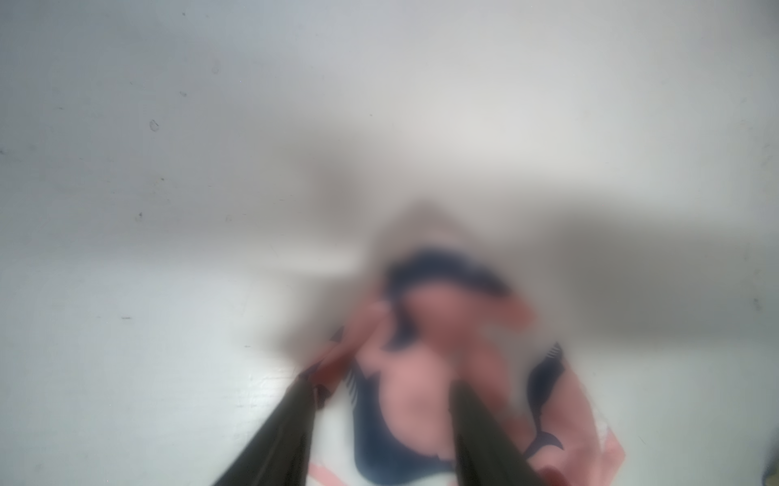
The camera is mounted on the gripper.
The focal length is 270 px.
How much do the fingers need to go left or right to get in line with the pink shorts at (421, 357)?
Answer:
right 0.7 inches
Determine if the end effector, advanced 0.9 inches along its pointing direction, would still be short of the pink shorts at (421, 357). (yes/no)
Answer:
yes
